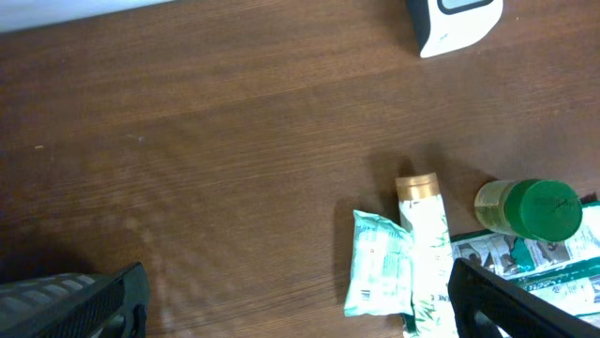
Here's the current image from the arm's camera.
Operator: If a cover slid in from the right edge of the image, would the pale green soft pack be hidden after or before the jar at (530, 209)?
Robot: after
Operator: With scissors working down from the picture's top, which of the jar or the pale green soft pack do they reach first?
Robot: the jar
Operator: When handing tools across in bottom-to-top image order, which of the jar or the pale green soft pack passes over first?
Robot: the pale green soft pack
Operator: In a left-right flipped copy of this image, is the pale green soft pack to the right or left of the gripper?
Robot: left
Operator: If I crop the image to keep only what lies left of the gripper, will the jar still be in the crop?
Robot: no
